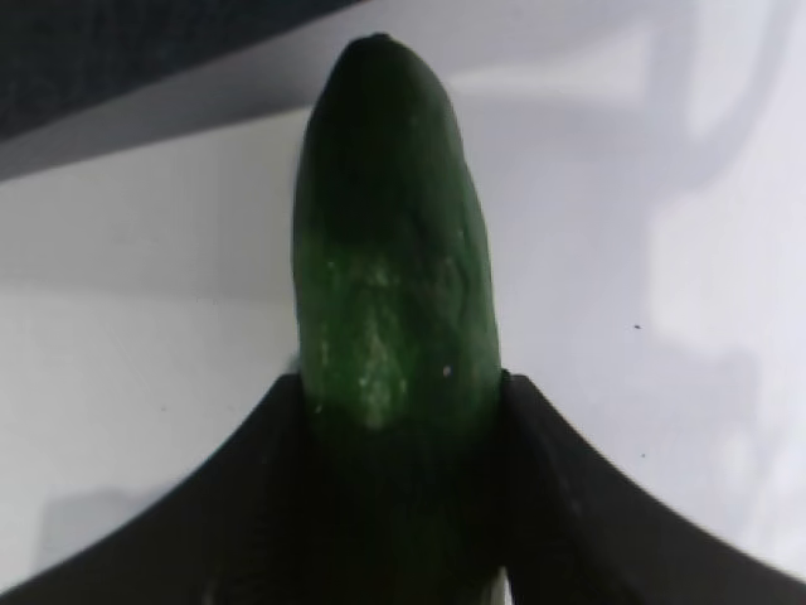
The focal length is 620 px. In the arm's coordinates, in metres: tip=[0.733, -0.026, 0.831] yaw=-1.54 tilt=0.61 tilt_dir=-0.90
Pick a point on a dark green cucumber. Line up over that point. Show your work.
Dark green cucumber: pixel (392, 279)
Where the gripper would land: (362, 391)
Offset right in the image ≈ -0.015 m, after correcting for the viewing angle (in raw pixels, the point is right of the landing spot)
Offset up in the image ≈ 0.028 m
Image right, in the arm's axes = (cos(yaw), sin(yaw)) = (cos(-1.54), sin(-1.54)) = (0.031, -1.000)
Image up, in the arm's axes = (-sin(yaw), cos(yaw)) = (1.000, 0.031)
Move = offset right × image right + offset up × image up = -0.015 × (0.031, -1.000) + 0.028 × (1.000, 0.031) = (0.028, 0.016) m
Target = tip + move = (0.733, -0.026) + (0.028, 0.016) = (0.761, -0.010) m
Distance to move = √(0.028² + 0.016²) = 0.032 m
Lined up to begin with (within 0.02 m)? 0.032 ≥ 0.02, so no
